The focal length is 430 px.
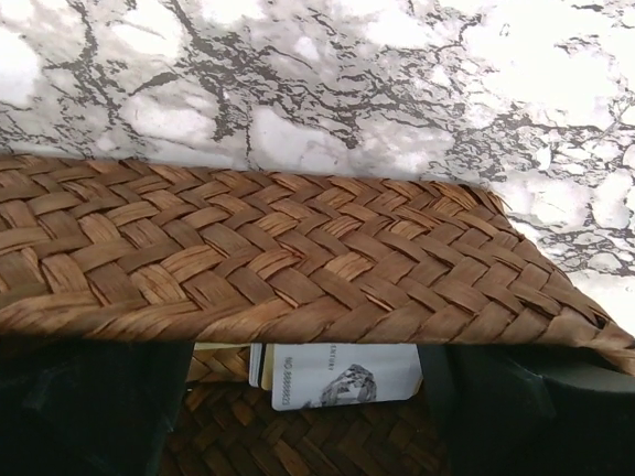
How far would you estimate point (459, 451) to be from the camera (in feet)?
0.34

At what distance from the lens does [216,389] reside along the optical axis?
0.577 ft

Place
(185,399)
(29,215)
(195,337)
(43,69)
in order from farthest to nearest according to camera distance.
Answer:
(185,399)
(43,69)
(29,215)
(195,337)

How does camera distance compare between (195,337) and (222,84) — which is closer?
(195,337)

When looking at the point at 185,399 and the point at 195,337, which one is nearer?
the point at 195,337

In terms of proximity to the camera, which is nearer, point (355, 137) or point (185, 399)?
point (355, 137)

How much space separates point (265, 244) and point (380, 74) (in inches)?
2.64

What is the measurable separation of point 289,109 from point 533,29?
7.8 cm

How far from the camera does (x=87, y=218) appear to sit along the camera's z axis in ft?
0.33

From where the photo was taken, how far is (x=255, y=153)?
140 millimetres

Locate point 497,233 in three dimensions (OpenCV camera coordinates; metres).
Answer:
(0.051, -0.001, 0.122)

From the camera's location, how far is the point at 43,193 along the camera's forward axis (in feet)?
0.36

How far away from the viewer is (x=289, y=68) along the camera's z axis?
128 mm

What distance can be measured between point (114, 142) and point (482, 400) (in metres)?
0.12

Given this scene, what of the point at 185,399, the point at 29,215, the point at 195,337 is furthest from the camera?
the point at 185,399

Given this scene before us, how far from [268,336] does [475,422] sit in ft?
0.17

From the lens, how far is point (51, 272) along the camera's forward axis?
83 millimetres

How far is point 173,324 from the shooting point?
77 mm

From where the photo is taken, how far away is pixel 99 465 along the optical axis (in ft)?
0.28

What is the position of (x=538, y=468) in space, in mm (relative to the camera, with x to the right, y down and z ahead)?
(35, 36, 66)

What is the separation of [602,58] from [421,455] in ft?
0.49

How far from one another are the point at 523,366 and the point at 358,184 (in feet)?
0.26

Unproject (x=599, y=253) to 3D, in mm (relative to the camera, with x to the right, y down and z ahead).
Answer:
(113, 6, 170)
